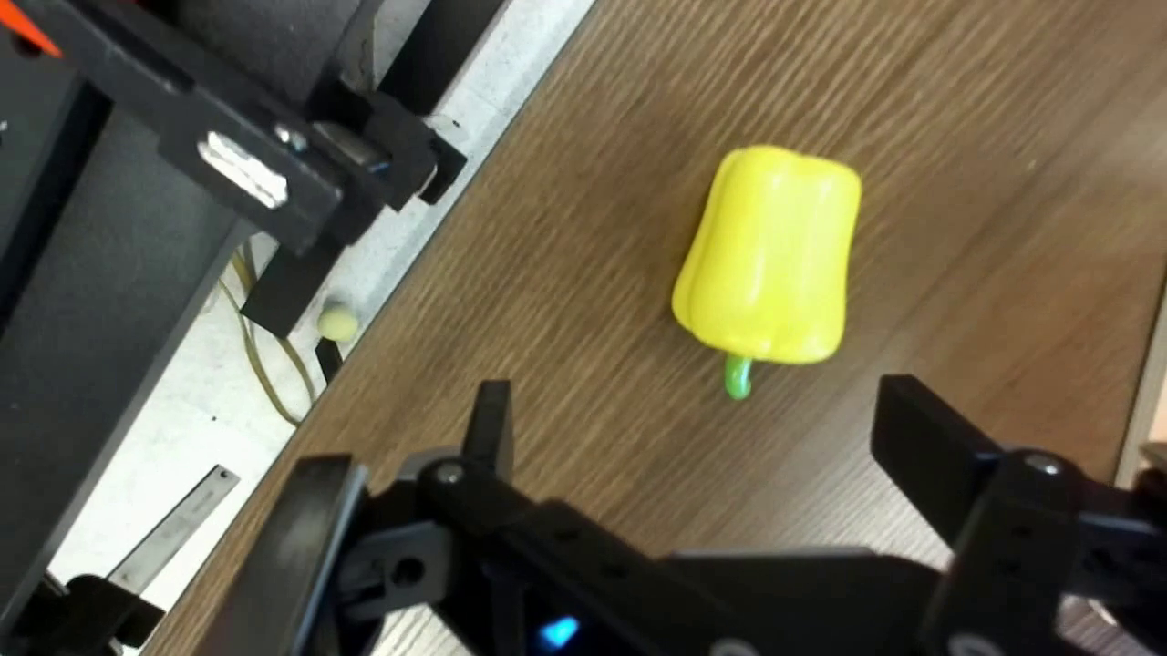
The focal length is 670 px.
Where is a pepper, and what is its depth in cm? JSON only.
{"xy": [770, 260], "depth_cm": 19.2}
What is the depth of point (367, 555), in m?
0.108
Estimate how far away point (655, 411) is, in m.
0.242
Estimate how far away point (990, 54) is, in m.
0.206
